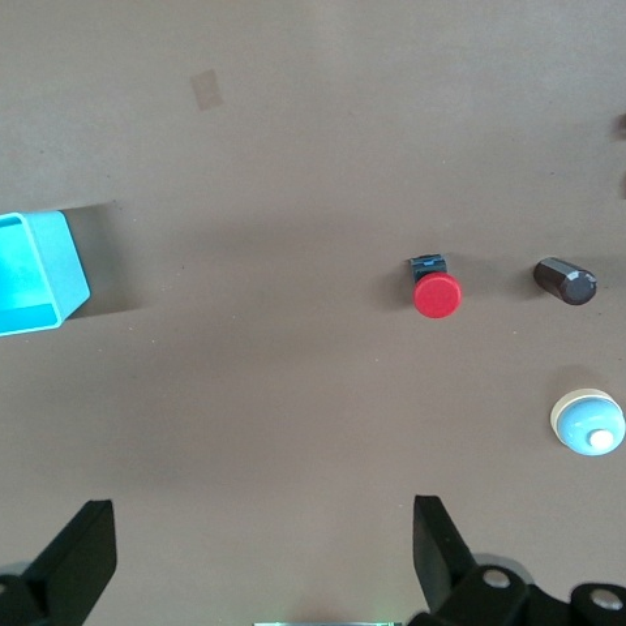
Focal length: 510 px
**Question:** Which side, right or left, should the arm veer to deliberately nudge the red button at pixel (438, 294)? Answer in JSON.
**Answer:** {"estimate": "right"}

**Question:** Suppose the robot wants the red button at pixel (438, 294) dead centre in its view. Should it rotate the camera right or left? Answer in JSON.
**Answer:** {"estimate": "right"}

